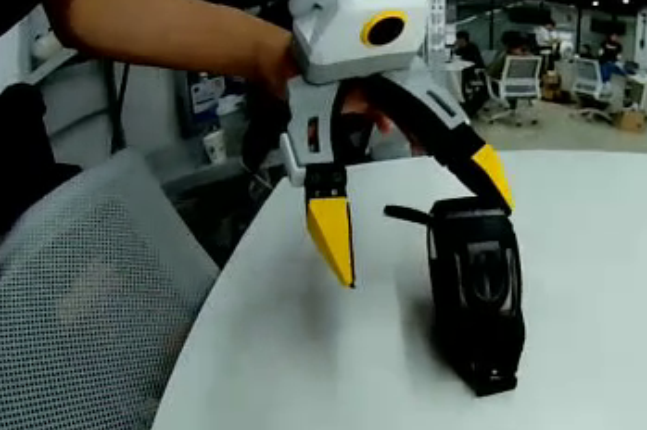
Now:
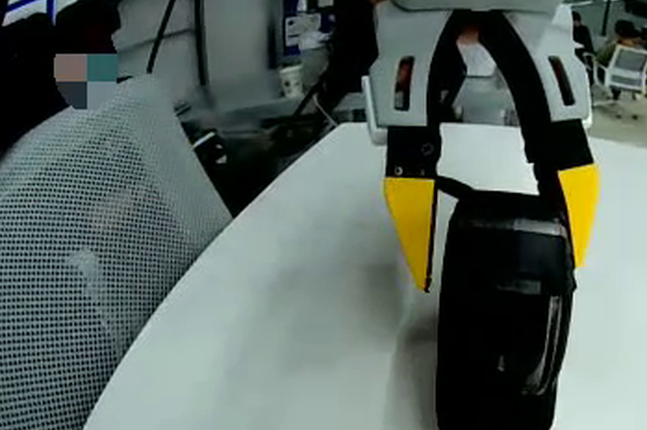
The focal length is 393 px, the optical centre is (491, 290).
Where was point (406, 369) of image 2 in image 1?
[411, 341]
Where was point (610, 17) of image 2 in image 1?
[496, 30]
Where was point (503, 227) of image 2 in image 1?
[466, 215]
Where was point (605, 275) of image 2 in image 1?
[536, 252]
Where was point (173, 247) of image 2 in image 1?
[174, 302]
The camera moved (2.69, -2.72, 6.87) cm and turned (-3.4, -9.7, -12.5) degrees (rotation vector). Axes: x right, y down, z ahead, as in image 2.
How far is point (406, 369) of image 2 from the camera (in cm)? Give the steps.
Match in image 1: (411, 341)
Lens distortion: small
Without the rotation = (411, 341) rotated by (3.4, 9.7, 12.5) degrees = (472, 306)
Parallax in x = 472 - 406 = 66 px
Pixels from centre = 472 - 491 = -19 px
Depth = (focal length · move right - pixels from centre · move ahead) / parallax = (393 · 2.69 - (-19) · 6.87) / 66 = (1057.17 - (-130.53)) / 66 = 1187.7 / 66 = 18.0 cm
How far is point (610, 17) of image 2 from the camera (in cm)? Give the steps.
Match in image 1: (496, 30)
Lens distortion: too large to triangulate
Depth by eye ≈ 413.5 cm
